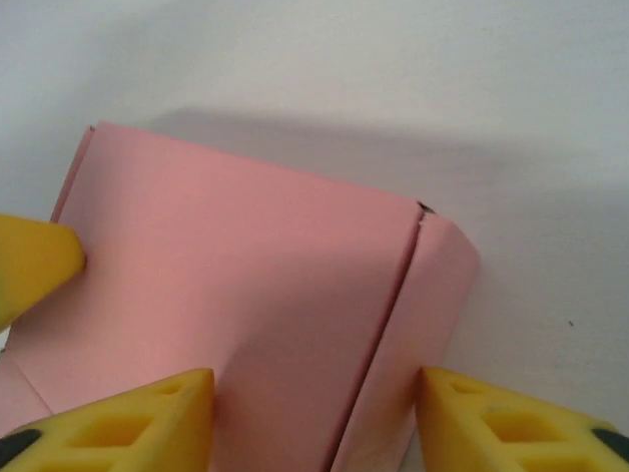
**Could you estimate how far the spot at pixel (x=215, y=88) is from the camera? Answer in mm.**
The depth is 187 millimetres.

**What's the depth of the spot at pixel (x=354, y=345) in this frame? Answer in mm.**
Roughly 81 millimetres.

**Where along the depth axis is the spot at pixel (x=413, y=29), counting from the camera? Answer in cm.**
13.4 centimetres, roughly.

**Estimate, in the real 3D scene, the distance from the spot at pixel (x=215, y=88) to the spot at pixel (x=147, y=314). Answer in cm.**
It comes to 11.8 centimetres.

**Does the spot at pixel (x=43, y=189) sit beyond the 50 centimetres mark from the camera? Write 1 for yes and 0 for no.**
0

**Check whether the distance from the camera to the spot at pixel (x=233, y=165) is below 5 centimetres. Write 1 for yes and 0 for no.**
0

